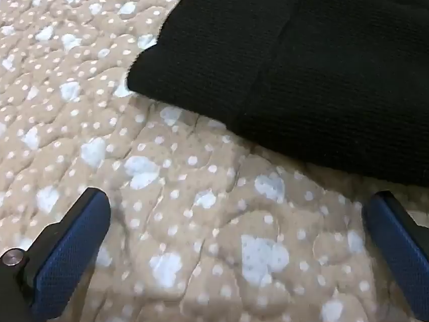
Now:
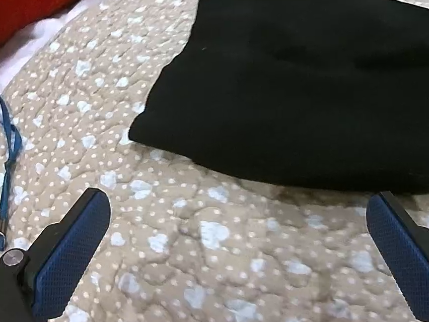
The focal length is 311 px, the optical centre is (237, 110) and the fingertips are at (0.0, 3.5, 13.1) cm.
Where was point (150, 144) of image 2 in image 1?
[160, 98]
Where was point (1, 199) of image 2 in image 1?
out of view
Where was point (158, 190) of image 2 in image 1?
[171, 175]
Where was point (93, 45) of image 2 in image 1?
out of view
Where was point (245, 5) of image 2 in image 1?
out of view
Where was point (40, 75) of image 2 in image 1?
[22, 4]
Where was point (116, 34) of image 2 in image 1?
out of view
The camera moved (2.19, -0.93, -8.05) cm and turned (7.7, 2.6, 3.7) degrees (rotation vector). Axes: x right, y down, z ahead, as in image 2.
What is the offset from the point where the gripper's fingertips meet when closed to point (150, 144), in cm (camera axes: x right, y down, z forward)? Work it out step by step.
In image 1: (160, 98)
Lens distortion: small
Corrected for the turn = (160, 98) rotated by (-7.7, -2.6, -3.7) degrees = (145, 146)
Parallax in x = 145 − 150 = -5 px, too small to triangulate
Estimated depth ≈ 20.8 cm
Right of the camera ≈ -6.0 cm
Down from the camera ≈ 2.4 cm
Offset = (right, down, depth) − fingertips = (-6.0, 2.4, 20.8) − (0.0, 3.5, 13.1) = (-6.0, -1.1, 7.7) cm
Between the fingers? no
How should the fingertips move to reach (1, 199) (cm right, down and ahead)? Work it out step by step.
In image 1: out of view, so can't triangulate
Estimated depth ≈ 16.8 cm
Right of the camera ≈ -16.8 cm
Down from the camera ≈ 6.4 cm
Offset = (right, down, depth) − fingertips = (-16.8, 6.4, 16.8) − (0.0, 3.5, 13.1) = (-16.8, 2.9, 3.7) cm
Between the fingers? no
